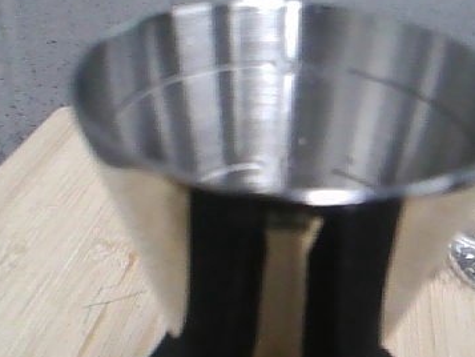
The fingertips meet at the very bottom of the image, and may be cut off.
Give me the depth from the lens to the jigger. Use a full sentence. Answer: Relative to the camera, the jigger sits at a depth of 8.9 cm.
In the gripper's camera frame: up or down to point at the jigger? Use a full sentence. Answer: Going by the hand-eye camera, the hand must shift toward the jigger up.
